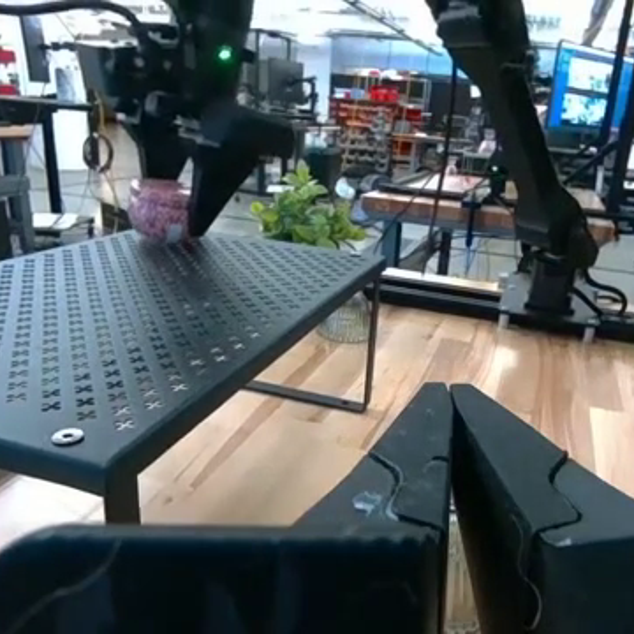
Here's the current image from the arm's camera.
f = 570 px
Operator: Which way is the pink patterned holder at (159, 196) from the gripper, left or right?
Robot: left
Operator: Quick check: fingertips to the pink patterned holder, along the approach axis, how far?
Robot: 0.339 meters
